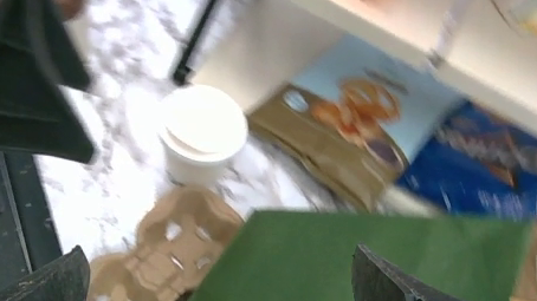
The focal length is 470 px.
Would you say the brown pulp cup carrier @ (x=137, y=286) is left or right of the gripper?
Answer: Left
